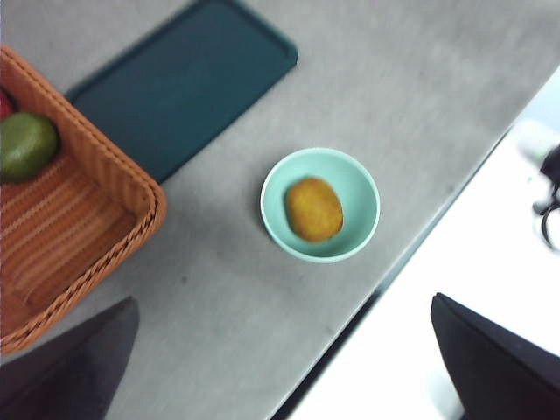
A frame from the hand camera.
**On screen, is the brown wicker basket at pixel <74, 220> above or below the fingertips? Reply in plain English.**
In the photo, the brown wicker basket at pixel <74, 220> is above the fingertips.

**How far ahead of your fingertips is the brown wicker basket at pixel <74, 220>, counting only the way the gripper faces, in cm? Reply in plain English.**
Moving straight along its axis, the tool tip reaches the level of the brown wicker basket at pixel <74, 220> after 28.3 cm.

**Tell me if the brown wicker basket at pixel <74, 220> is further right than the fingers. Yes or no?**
no

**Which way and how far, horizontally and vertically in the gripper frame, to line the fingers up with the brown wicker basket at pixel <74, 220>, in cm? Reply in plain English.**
To line the gripper up with the brown wicker basket at pixel <74, 220> in its own frame, it should move 22.3 cm to the left and 8.6 cm down.

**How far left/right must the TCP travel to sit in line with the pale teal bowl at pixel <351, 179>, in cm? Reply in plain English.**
The lateral shift required before the jaws line up with the pale teal bowl at pixel <351, 179> is 6.9 cm to the right.

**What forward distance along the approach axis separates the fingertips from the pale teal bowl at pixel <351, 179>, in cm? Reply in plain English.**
In the gripper's forward direction, the gap from the tips to the pale teal bowl at pixel <351, 179> measures 30.8 cm.

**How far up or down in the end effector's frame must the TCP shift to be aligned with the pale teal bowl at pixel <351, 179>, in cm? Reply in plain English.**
The gripper's vertical error to the pale teal bowl at pixel <351, 179>, expressed in its own frame, is 4.8 cm down.

